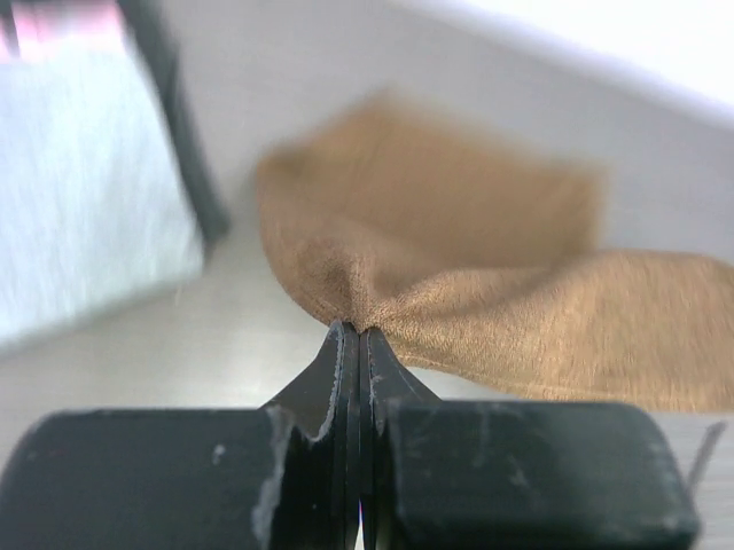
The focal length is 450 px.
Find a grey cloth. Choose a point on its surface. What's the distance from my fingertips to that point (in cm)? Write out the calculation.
Where the fingertips would meet: pixel (358, 332), depth ≈ 14.9 cm
Grey cloth: pixel (100, 229), depth ≈ 33.5 cm
Forward = object depth − fingertip depth = 33.5 − 14.9 = 18.6 cm
Right of the fingertips ≈ -19.8 cm
Down from the fingertips ≈ -5.4 cm
Straight-line distance = √(forward² + right² + down²) = √(18.6² + (-19.8)² + (-5.4)²) = 27.7 cm
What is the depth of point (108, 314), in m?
0.371
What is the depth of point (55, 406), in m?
0.350
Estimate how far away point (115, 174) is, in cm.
34.3
